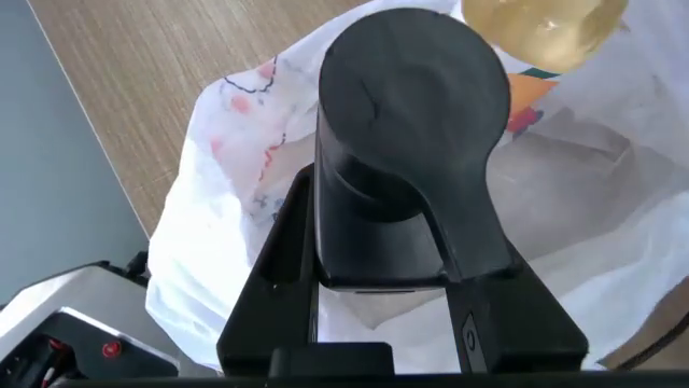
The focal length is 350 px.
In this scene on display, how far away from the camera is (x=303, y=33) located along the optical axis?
0.801ft

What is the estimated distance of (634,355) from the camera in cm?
21.9

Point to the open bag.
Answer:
(238, 140)

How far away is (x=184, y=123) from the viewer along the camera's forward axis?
0.220 metres

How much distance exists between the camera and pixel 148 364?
1.831 ft
